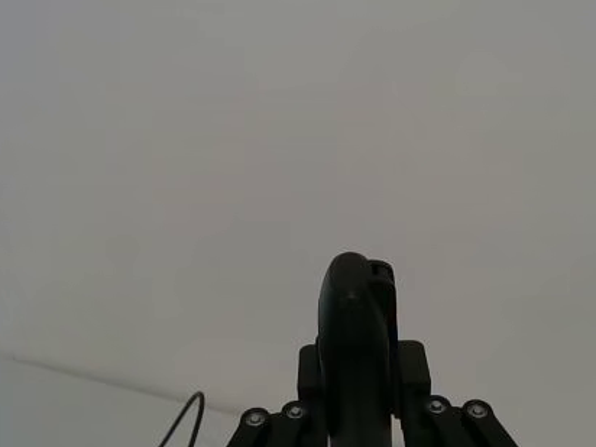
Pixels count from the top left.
Does the spot at [347, 401] or the spot at [423, 331] sit farther from the camera?
(A) the spot at [347, 401]
(B) the spot at [423, 331]
B

Are the camera and the spot at [339, 145] separated by more than 30 centimeters?
(A) No
(B) Yes
B

Range to the spot at [274, 23]?
(A) 51.3 centimeters
(B) 34.3 centimeters
A

